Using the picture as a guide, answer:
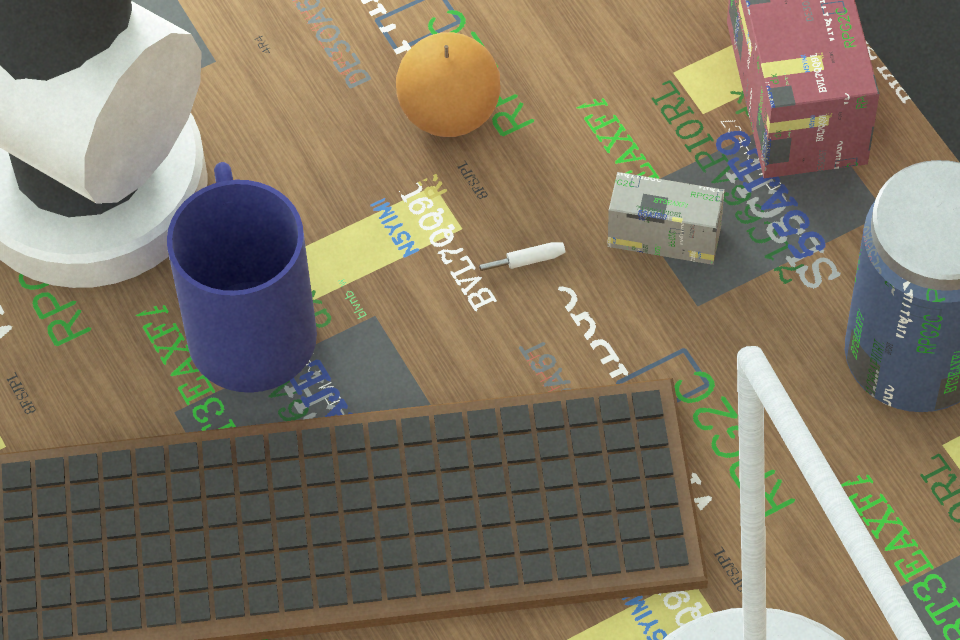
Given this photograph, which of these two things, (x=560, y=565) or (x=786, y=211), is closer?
(x=560, y=565)

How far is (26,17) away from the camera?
1595 mm

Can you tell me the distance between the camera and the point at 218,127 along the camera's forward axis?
1.818 metres

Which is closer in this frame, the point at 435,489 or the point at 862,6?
the point at 435,489

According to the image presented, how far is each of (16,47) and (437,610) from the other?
385mm

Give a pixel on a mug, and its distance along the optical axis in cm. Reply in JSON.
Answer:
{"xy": [243, 255], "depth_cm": 173.0}

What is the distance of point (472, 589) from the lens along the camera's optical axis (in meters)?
1.638

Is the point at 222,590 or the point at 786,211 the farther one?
the point at 786,211

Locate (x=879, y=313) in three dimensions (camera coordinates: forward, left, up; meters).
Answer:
(1.633, -0.220, 0.004)

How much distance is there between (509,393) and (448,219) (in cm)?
12.5

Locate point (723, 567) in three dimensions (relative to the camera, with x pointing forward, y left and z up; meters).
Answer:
(1.658, -0.136, -0.139)

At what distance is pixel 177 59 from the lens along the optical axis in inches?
65.85

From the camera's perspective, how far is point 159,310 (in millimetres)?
1752

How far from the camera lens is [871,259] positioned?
63.32 inches

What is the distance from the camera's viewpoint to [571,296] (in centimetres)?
175.1

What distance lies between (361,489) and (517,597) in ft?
0.360

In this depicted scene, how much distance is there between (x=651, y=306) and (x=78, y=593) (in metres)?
0.376

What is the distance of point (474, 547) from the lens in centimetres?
164.9
